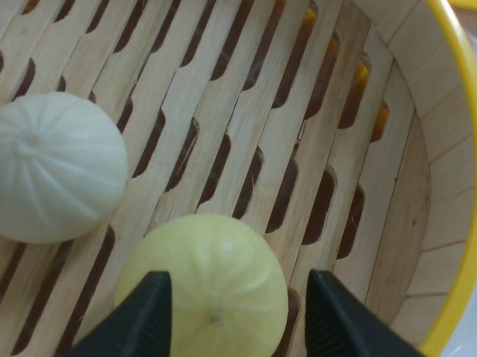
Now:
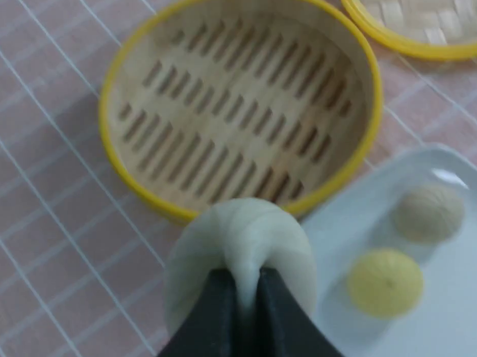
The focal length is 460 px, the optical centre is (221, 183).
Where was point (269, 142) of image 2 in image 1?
[231, 207]
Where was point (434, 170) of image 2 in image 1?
out of view
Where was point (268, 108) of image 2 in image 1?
[220, 131]
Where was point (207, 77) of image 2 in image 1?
[79, 69]
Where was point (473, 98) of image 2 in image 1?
out of view
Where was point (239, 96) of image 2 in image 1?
[154, 108]
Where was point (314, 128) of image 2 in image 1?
[322, 165]
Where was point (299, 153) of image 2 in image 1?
[301, 226]
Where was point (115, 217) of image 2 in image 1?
out of view
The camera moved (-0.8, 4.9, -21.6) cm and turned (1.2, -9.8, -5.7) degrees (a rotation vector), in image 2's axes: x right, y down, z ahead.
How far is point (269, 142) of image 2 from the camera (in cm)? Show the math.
In image 1: (231, 207)
Lens distortion: small
Without the rotation = (231, 207) rotated by (-1.2, 9.8, 5.7) degrees = (308, 222)
Shift in y = 222 − 142 = 80 px
Pixels from centre = 222 − 183 = 39 px
Depth = (focal length × move down − pixels from centre × move ahead) ÷ shift = (460 × 4.9 − 39 × (-21.6)) ÷ 80 = (2254 − (-842.4)) ÷ 80 = 3096.4 ÷ 80 = 38.7 cm
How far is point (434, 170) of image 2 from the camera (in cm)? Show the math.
In image 1: out of view, so can't triangulate
Depth ≈ 38.3 cm
